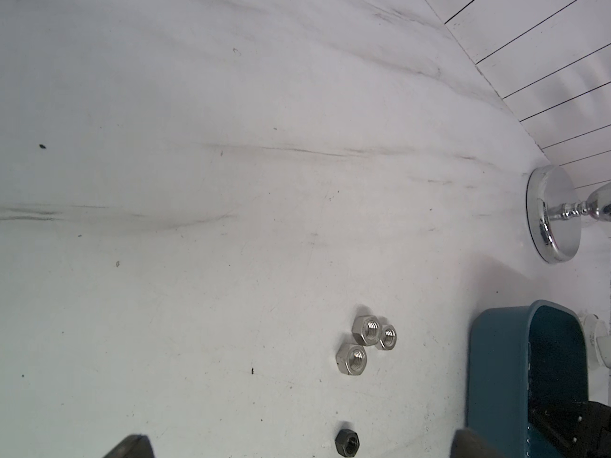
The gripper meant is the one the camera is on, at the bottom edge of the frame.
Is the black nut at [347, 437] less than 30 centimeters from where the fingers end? Yes
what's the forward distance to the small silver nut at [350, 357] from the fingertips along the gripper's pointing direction About 14.8 centimeters
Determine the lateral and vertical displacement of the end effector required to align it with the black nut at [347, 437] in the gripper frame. Right 5.0 centimeters, then down 14.9 centimeters
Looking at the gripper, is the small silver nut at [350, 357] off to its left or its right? Right
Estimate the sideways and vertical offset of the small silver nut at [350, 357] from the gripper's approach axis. Right 5.5 centimeters, then down 10.2 centimeters
